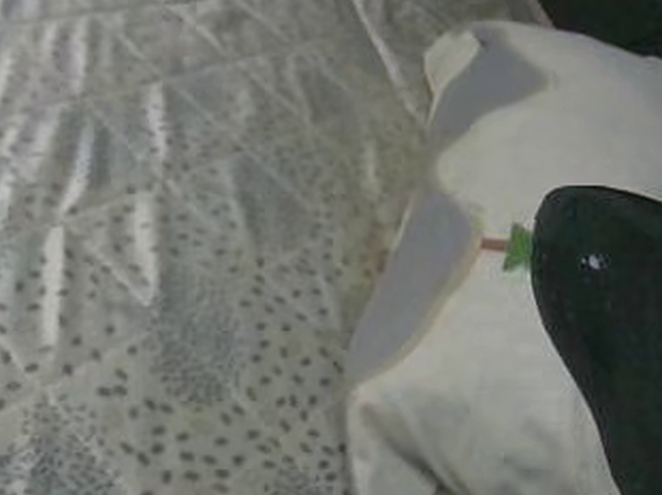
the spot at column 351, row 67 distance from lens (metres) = 0.878
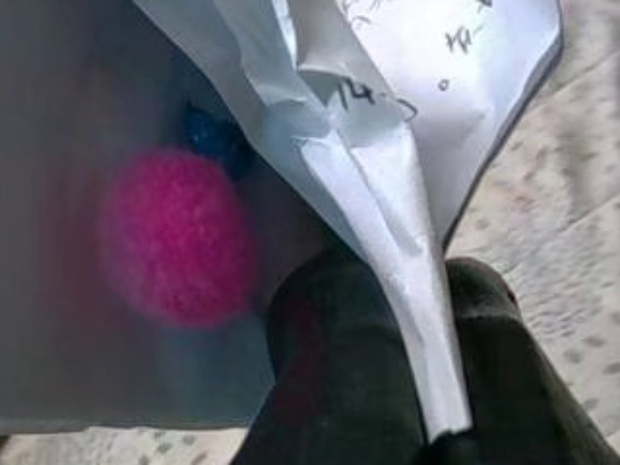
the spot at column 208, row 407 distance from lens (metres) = 0.109
